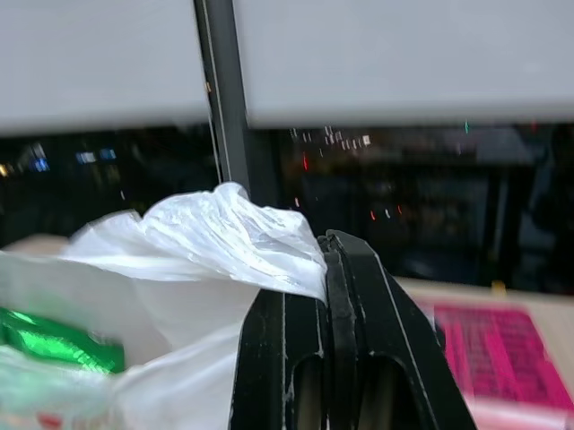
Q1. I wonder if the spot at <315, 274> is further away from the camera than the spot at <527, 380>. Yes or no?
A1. no

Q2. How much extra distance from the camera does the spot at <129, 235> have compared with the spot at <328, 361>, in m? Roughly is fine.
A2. 0.04 meters

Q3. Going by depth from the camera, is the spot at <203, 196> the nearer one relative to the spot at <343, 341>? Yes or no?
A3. no

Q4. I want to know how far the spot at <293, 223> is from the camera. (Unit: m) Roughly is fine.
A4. 0.09 meters

